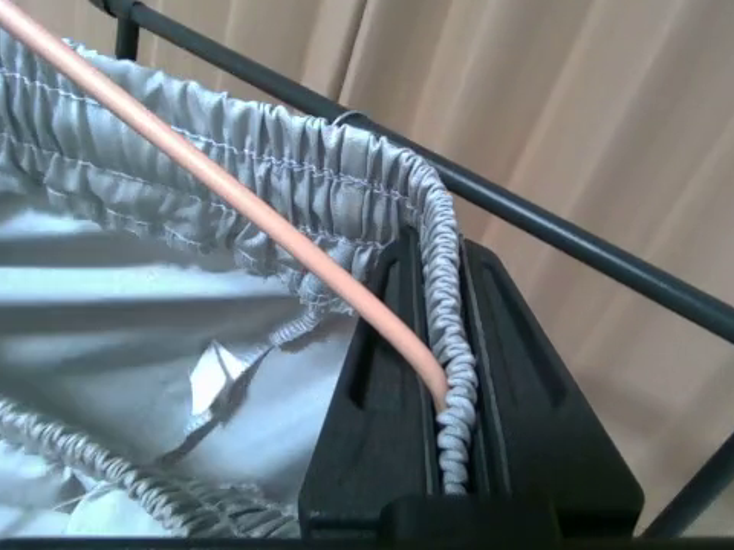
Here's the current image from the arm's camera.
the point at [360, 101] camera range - 24.2 inches
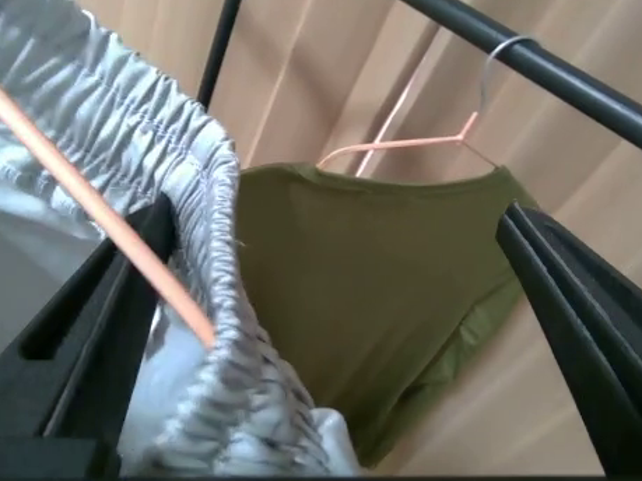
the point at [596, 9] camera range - 17.6 inches
